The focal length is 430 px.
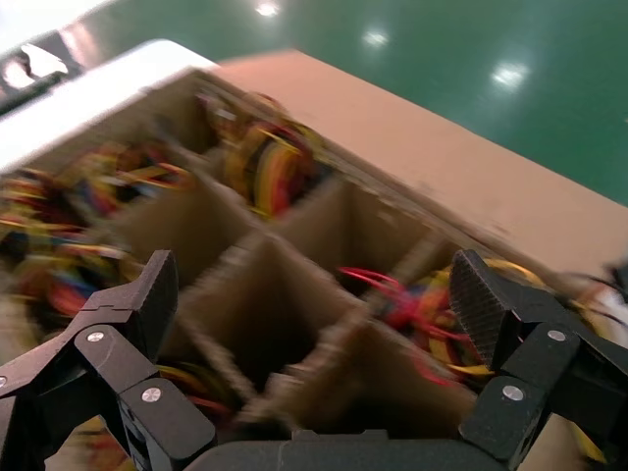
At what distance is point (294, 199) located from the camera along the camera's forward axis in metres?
0.330

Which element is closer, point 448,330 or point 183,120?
point 448,330

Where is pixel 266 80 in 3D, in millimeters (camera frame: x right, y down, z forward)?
(-47, -151, 417)

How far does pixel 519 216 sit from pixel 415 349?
0.128 metres

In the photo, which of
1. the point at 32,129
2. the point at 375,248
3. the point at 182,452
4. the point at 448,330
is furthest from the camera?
the point at 32,129

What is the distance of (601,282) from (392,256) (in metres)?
0.132

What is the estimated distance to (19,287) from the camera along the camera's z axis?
0.274 metres

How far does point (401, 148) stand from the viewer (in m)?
0.349

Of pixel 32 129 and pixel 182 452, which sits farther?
pixel 32 129

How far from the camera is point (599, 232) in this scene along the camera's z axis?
0.295m

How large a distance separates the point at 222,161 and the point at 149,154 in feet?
0.218

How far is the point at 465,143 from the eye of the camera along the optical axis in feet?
1.171

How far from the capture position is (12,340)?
0.243m

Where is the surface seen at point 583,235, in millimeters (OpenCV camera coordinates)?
(176, 0, 292)

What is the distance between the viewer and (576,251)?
0.282 metres

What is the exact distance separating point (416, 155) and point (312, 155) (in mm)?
82

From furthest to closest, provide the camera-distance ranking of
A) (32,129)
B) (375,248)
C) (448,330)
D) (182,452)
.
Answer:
1. (32,129)
2. (375,248)
3. (448,330)
4. (182,452)

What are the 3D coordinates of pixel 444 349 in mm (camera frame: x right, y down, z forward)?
(72, 64, 243)

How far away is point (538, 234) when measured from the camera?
29.1 centimetres

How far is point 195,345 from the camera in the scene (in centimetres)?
28.1

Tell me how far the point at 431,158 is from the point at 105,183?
25.3 cm

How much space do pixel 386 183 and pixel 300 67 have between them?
19.6 centimetres

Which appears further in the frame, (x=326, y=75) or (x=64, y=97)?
(x=64, y=97)
